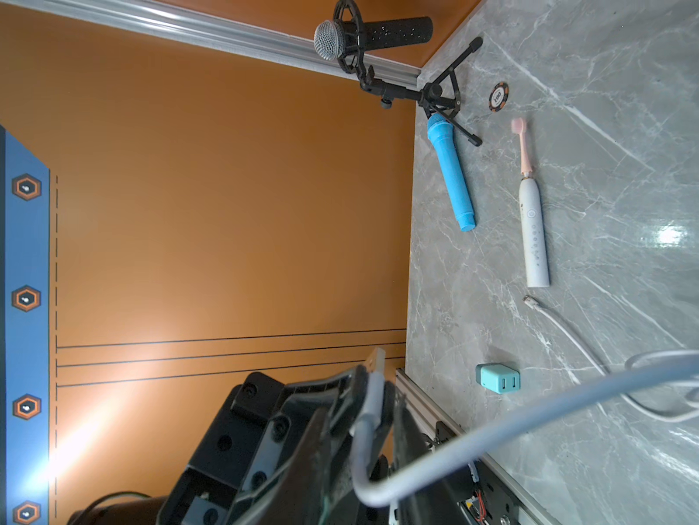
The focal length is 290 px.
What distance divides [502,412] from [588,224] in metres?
0.283

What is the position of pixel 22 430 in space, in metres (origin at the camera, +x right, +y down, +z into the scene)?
(-0.629, 0.302, 0.605)

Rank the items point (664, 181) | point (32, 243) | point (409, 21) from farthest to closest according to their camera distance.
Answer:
1. point (32, 243)
2. point (409, 21)
3. point (664, 181)

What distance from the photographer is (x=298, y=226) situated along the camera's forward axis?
0.721 m

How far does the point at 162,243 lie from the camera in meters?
0.647

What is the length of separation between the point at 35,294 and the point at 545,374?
0.888 metres

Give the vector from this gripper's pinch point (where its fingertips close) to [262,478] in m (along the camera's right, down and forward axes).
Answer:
(-0.043, 0.039, 0.037)

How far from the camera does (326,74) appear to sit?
0.716 metres

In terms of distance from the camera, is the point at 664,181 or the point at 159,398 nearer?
the point at 664,181

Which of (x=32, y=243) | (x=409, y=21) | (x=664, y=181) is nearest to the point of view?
(x=664, y=181)

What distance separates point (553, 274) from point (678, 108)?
0.185 m

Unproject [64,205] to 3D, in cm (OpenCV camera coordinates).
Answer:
(-55.3, -10.4, 59.7)

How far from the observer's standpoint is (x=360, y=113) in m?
0.743

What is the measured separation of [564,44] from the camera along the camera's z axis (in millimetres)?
345

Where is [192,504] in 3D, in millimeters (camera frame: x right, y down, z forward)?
(-68, 99, 134)

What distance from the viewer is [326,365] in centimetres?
76.2

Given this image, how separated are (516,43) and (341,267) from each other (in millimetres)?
534

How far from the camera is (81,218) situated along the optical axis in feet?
1.988

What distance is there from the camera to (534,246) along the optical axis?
0.363m

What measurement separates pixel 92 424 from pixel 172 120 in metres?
0.609

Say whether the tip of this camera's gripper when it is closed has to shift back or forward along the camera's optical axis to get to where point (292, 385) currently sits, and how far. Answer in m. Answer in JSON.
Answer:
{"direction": "forward", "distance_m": 0.066}

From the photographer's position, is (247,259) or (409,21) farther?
(247,259)

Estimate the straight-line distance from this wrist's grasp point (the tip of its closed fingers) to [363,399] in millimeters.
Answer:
8

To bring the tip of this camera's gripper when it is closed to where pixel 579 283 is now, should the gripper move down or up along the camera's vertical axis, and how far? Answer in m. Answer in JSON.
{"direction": "up", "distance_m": 0.026}

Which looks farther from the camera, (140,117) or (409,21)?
(140,117)

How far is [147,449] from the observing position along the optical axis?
0.666 meters

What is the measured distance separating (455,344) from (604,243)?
313 mm
